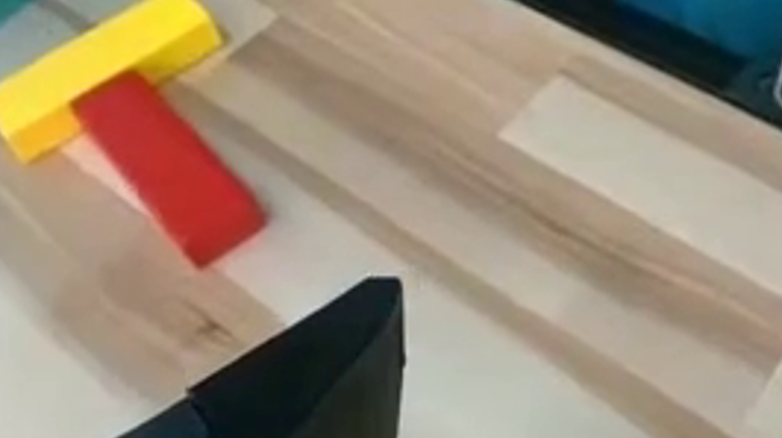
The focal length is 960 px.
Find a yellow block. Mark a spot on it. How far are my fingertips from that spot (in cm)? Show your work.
Where the fingertips would meet: at (611, 317), depth ≈ 11.0 cm
Yellow block: at (157, 36), depth ≈ 32.3 cm
Forward = object depth − fingertip depth = 32.3 − 11.0 = 21.3 cm
Right of the fingertips ≈ -13.5 cm
Down from the fingertips ≈ -5.8 cm
Distance = √(forward² + right² + down²) = √(21.3² + (-13.5)² + (-5.8)²) = 25.9 cm
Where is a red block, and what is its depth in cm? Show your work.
Position in the image: (192, 189)
Opposite edges: (137, 192), (199, 138)
Apparent size = √((199 − 137)² + (192 − 138)²) = 82 px
Actual size ≈ 2.4 cm
Depth = focal length × actual size / apparent size = 960 × 2.4 / 82 = 28.1 cm
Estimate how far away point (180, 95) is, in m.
0.33
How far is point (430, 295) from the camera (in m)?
0.27
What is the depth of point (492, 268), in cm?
27.6
